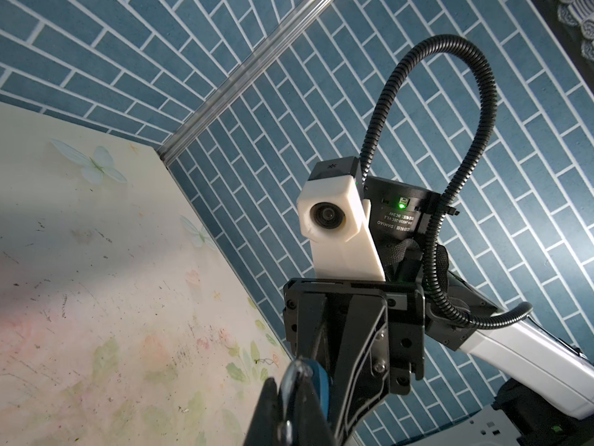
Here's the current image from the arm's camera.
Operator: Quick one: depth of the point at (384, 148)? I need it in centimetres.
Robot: ~62.9 centimetres
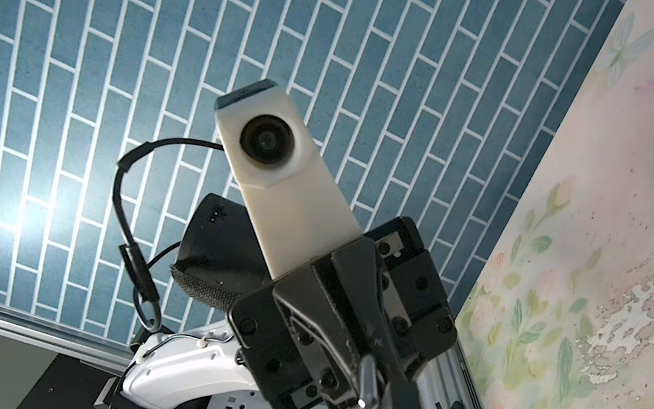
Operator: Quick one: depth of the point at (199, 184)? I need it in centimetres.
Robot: ~75.5 centimetres
